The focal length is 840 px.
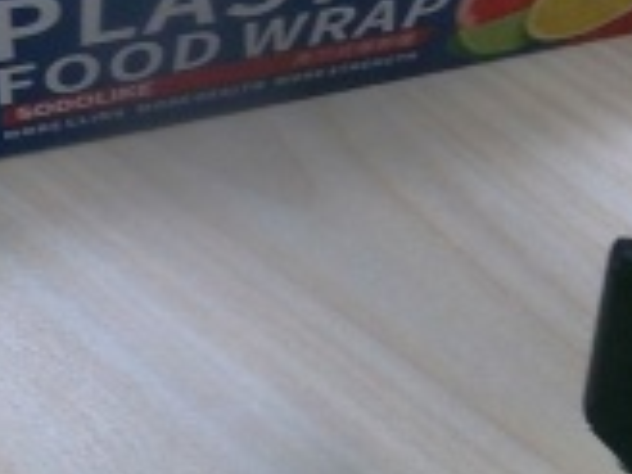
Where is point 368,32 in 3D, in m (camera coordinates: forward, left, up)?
(0.161, -0.009, 0.038)

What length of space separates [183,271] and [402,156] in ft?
0.168

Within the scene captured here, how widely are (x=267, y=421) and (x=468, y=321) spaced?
0.137 ft

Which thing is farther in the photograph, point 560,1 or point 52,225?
point 560,1

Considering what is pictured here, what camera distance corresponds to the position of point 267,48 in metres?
0.153

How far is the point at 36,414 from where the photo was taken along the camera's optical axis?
5.11 inches

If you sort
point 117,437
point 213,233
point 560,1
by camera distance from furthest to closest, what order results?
point 560,1 → point 213,233 → point 117,437

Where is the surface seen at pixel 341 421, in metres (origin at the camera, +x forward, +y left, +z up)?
(0.143, -0.003, -0.031)

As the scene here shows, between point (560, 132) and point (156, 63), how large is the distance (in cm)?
8.6

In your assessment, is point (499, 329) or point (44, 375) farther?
point (499, 329)

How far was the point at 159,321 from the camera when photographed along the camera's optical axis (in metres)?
0.142

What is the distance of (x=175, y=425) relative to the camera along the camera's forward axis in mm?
135

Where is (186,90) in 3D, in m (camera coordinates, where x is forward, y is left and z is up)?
(0.154, 0.024, 0.027)

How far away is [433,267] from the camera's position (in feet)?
0.527

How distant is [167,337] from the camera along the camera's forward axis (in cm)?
14.1

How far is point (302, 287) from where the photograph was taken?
0.499 feet

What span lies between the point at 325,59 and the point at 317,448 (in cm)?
7.2

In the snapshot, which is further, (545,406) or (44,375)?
(545,406)

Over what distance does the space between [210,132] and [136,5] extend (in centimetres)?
3.6

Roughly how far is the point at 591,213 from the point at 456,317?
0.038 m

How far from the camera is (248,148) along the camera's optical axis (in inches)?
6.39

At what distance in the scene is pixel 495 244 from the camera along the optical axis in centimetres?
16.6

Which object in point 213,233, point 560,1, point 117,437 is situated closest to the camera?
point 117,437
